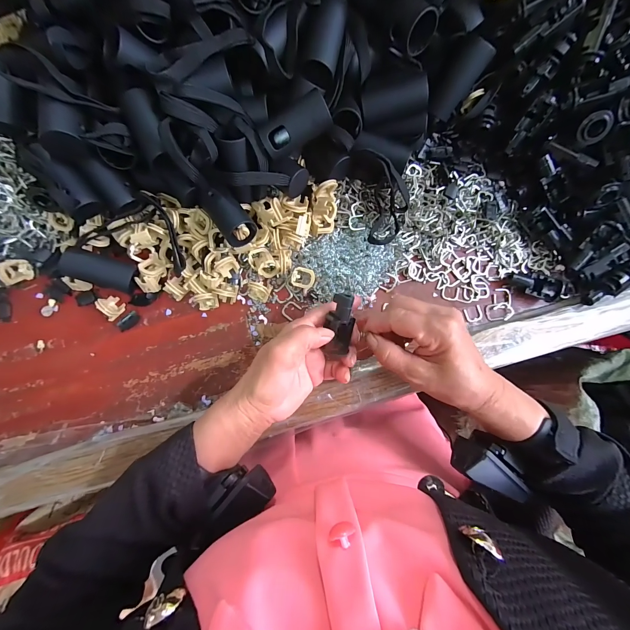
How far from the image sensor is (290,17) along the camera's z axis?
240 millimetres

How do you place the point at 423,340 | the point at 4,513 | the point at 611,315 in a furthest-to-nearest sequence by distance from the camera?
the point at 611,315
the point at 4,513
the point at 423,340

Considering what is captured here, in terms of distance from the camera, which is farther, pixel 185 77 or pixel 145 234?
pixel 145 234

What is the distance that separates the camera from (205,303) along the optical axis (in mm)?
313

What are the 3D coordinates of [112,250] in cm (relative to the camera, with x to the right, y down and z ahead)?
(-22.0, -7.1, 31.6)

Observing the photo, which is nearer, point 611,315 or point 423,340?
point 423,340

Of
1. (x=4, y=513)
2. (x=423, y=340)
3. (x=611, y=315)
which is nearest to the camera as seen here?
(x=423, y=340)

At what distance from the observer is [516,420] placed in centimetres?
22.3

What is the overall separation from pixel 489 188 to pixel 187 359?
38.5 centimetres

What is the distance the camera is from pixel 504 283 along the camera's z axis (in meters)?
0.333

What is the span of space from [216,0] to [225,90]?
5.4 centimetres

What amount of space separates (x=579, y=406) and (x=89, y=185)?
2.041 feet

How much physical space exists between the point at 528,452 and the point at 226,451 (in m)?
0.241

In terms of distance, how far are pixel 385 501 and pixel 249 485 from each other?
107 millimetres

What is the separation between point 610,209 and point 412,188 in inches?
8.06

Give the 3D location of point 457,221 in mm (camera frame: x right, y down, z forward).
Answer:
(158, -105, 324)

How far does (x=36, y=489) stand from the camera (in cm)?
28.1

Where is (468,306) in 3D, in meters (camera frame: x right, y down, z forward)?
(0.175, -0.010, 0.331)

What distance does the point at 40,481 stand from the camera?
282 millimetres

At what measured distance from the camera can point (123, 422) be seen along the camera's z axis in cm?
30.5

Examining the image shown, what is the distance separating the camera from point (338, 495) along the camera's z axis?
0.607 feet

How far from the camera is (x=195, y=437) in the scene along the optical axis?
222 millimetres
